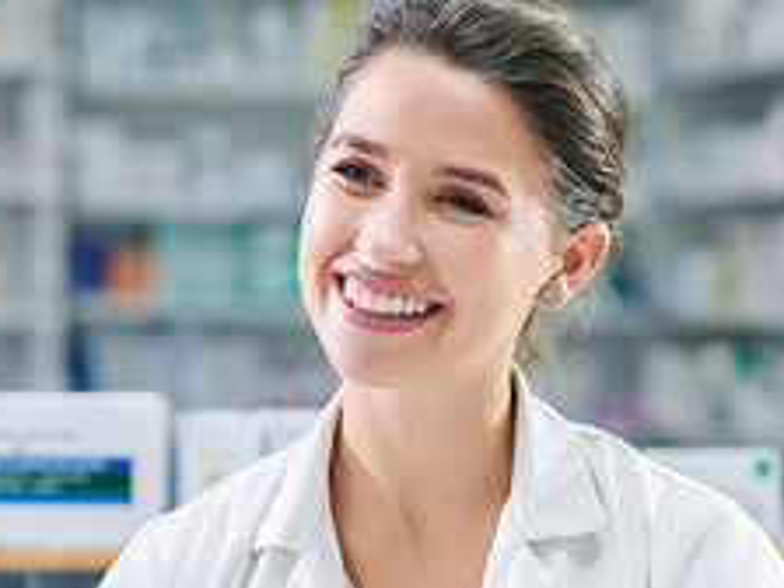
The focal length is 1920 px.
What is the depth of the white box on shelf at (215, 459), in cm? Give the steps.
Edge pixels: (187, 410), (187, 502)
True span ≈ 13.7 cm
Apparent span = 502 - 410 = 92 px
Distance = focal length × true span / apparent span = 1920 × 13.7 / 92 = 285.9 cm
